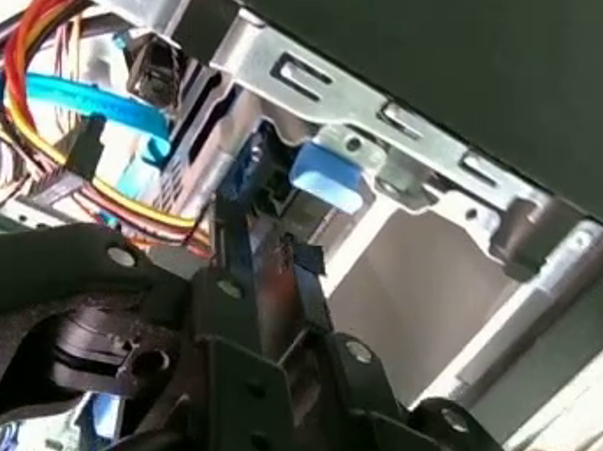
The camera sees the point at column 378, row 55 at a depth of 5.5 in.
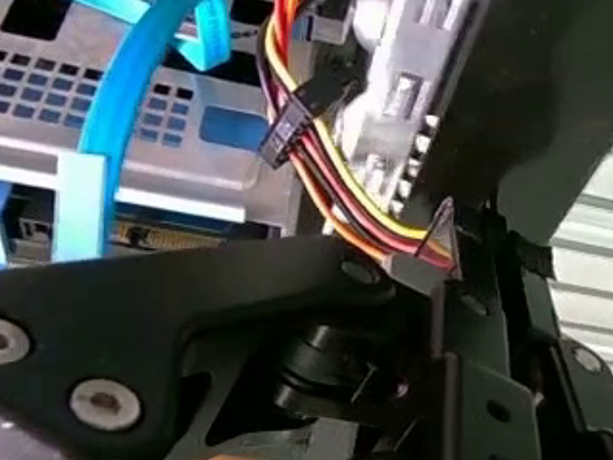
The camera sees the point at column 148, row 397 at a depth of 3.0 in.
